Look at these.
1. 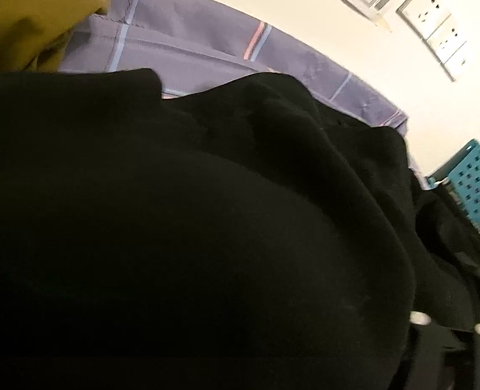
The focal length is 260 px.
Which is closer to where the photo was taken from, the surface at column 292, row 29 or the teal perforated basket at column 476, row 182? the surface at column 292, row 29
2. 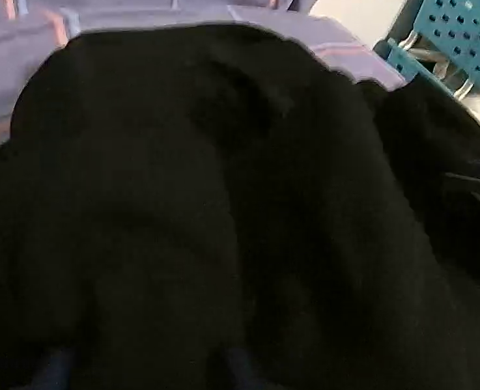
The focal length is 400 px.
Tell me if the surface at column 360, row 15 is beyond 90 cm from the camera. no
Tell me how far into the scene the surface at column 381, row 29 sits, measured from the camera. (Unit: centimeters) 76.0 cm
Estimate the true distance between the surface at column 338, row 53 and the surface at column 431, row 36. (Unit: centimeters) 47.7 cm
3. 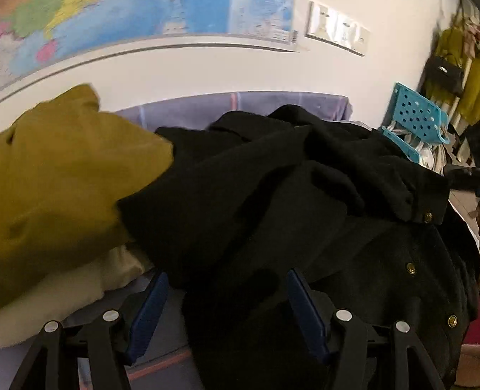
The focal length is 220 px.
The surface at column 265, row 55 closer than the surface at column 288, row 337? no
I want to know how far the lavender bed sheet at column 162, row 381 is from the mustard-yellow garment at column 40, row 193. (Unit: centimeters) 13.9 cm
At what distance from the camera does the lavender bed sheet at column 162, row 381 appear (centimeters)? 9.2 cm
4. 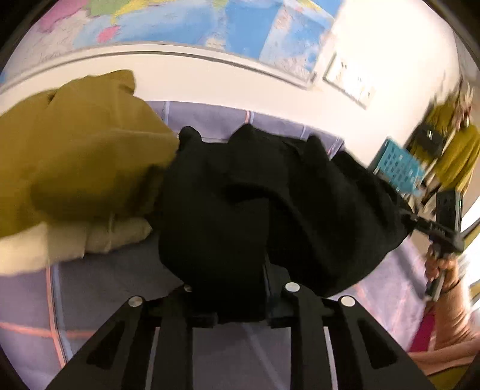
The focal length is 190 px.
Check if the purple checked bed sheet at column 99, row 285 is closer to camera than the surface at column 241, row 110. yes
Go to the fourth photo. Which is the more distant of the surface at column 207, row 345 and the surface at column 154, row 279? the surface at column 154, row 279
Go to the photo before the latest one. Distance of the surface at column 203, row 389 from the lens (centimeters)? 9.5 cm
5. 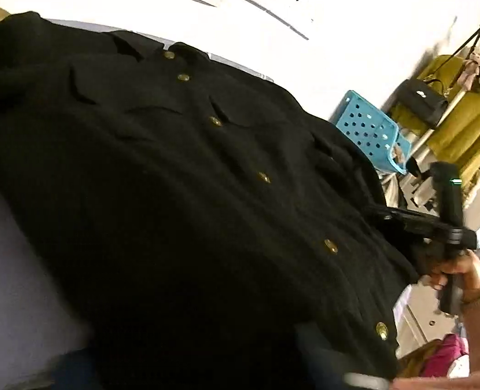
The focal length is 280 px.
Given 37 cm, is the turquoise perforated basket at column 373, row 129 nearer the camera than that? no
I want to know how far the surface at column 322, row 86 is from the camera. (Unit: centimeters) 79.9 cm
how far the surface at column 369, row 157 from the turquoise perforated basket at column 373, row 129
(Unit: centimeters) 9.6 cm
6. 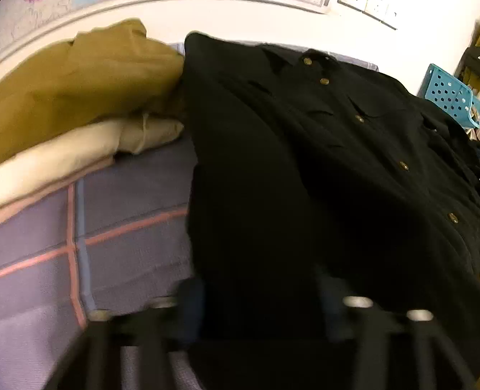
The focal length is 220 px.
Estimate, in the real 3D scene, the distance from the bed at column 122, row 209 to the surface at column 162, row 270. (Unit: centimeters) 5.0 cm
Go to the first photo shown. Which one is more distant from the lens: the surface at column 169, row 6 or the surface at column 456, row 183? the surface at column 456, row 183
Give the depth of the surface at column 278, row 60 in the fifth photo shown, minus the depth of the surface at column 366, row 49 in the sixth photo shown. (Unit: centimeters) 21.4 cm
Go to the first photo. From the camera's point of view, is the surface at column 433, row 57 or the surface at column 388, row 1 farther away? the surface at column 433, row 57
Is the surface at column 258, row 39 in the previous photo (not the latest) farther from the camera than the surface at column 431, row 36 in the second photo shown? no
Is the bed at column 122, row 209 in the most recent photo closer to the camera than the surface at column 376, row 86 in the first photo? yes
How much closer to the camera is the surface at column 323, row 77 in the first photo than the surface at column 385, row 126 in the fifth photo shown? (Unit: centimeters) 44.5 cm
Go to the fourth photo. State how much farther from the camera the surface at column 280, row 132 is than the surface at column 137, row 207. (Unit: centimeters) 29.2 cm
